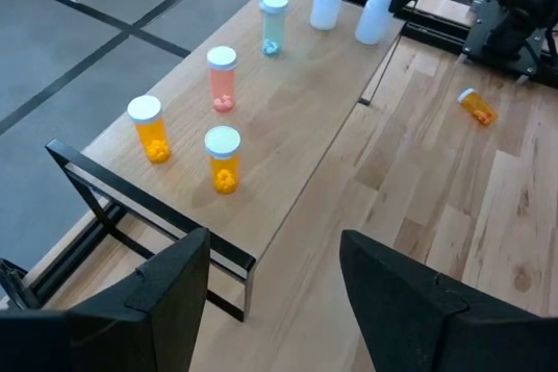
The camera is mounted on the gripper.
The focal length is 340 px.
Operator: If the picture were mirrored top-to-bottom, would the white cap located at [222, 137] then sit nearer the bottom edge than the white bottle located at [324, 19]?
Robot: no
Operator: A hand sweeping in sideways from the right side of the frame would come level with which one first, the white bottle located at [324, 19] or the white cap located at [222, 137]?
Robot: the white bottle
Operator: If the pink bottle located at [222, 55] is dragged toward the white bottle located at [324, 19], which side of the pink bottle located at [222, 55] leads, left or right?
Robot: right
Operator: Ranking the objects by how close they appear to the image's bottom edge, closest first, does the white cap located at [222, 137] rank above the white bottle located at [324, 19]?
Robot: yes
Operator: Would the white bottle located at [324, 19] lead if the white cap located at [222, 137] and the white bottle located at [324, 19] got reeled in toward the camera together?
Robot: no
